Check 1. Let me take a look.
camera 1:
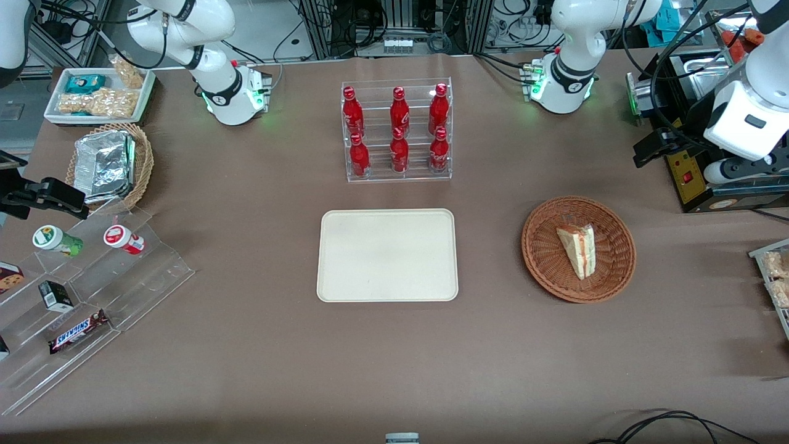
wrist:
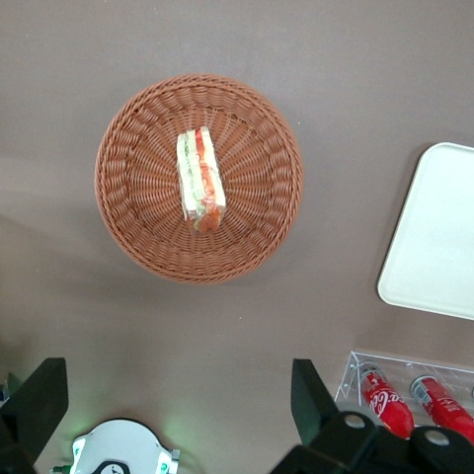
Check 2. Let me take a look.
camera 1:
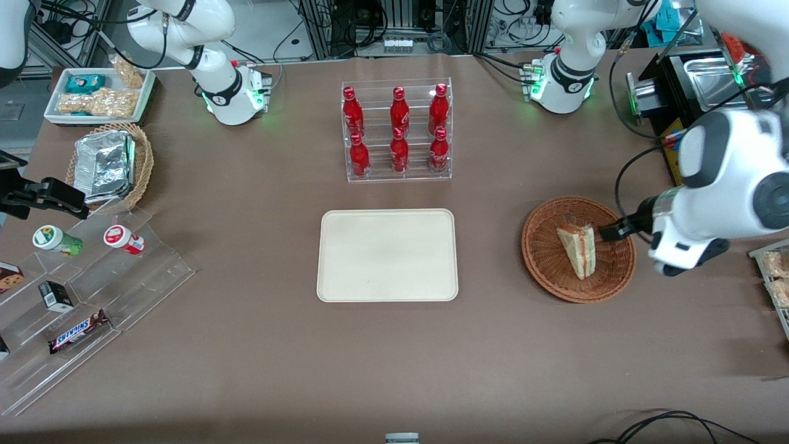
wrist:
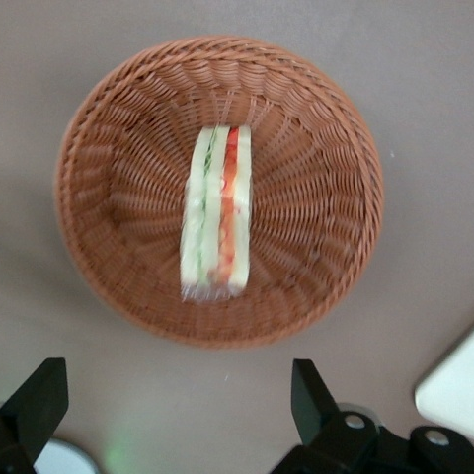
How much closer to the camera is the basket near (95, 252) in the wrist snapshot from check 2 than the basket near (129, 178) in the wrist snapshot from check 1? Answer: 19.5 centimeters
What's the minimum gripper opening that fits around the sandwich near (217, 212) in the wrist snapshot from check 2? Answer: 5.3 centimeters
